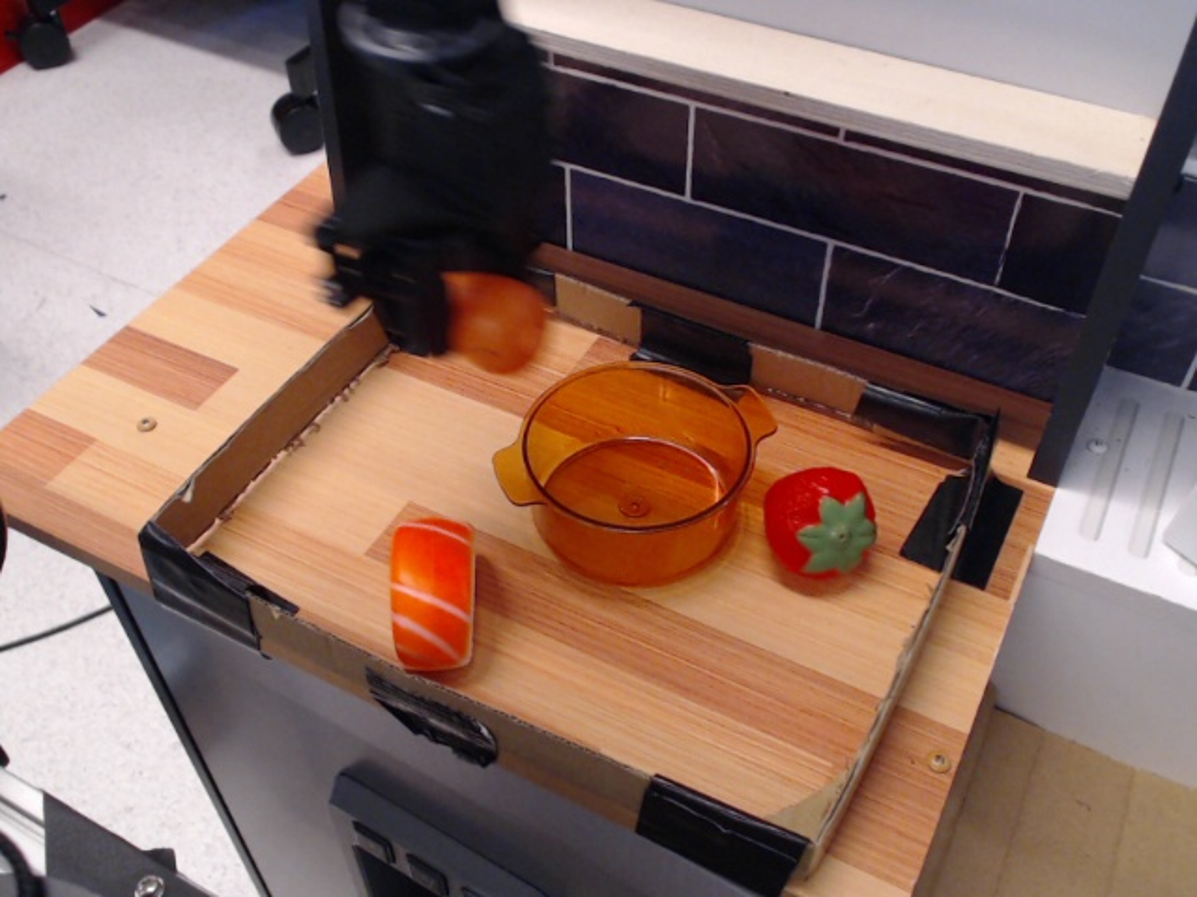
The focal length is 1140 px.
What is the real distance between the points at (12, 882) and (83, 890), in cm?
1.7
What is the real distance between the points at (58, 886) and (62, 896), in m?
0.003
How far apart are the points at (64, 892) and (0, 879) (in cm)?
1.6
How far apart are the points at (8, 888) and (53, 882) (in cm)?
1.0
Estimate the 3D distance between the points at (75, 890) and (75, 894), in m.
0.001
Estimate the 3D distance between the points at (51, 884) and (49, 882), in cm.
0.1
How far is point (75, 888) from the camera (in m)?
0.257
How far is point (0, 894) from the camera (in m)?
0.256
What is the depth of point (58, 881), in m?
0.258
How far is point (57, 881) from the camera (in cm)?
25.8
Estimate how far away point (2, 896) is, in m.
0.256
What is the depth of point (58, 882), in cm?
25.8
